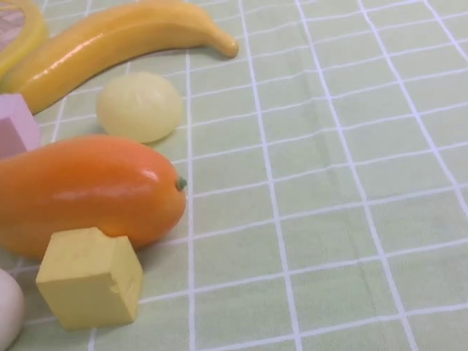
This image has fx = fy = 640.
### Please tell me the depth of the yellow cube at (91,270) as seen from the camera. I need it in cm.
30 centimetres

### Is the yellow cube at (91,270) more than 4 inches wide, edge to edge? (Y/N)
N

